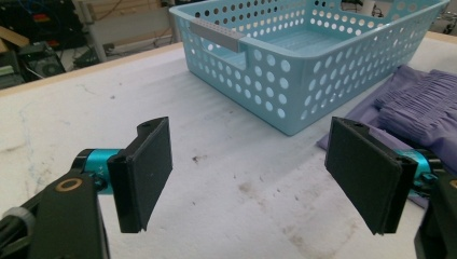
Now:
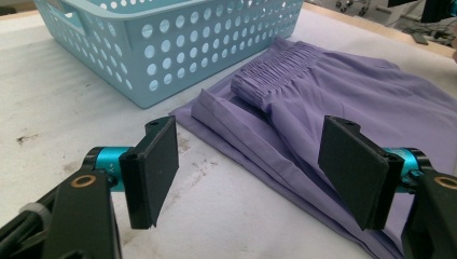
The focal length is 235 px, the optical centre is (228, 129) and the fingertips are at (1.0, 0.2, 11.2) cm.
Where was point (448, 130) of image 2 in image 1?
out of view
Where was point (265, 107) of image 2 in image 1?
[432, 140]
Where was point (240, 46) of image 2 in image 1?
[369, 77]
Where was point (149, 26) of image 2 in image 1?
[319, 62]
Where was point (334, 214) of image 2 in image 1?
out of view
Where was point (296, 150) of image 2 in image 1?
out of view
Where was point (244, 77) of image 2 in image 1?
[395, 108]
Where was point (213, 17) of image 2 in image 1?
[360, 51]
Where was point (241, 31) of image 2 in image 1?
[374, 62]
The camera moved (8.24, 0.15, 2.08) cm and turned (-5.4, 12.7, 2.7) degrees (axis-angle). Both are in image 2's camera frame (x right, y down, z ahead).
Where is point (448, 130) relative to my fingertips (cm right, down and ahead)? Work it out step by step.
Match in image 1: out of view, so can't triangulate
Estimated depth ≈ 20.7 cm
Right of the camera ≈ 19.6 cm
Down from the camera ≈ 0.0 cm
Offset = (right, down, depth) - fingertips = (19.6, 0.0, 20.7) - (1.0, 0.2, 11.2) = (18.6, -0.2, 9.5) cm
Between the fingers? no
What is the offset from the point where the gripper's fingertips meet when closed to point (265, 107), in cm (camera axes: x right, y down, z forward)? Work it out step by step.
Match in image 1: (432, 140)
Lens distortion: small
Corrected for the turn = (432, 140) rotated by (5.4, -12.7, -2.7) degrees = (354, 111)
Parallax in x = 354 - 265 = 89 px
Pixels from centre = 354 - 228 = 126 px
Depth = (focal length · move right - pixels from centre · move ahead) / parallax = (235 · 8.24 - 126 · 2.08) / 89 = (1936.4 - 262.08) / 89 = 1674.32 / 89 = 18.8 cm
Right of the camera = (x - centre x) · depth / focal length = (265 - 228) · 18.8 / 235 = 3.0 cm
Down from the camera = (y - centre y) · depth / focal length = (107 - 129) · 18.8 / 235 = -1.8 cm
Offset = (right, down, depth) - fingertips = (3.0, -1.8, 18.8) - (1.0, 0.2, 11.2) = (2.0, -2.0, 7.6) cm
Between the fingers? no
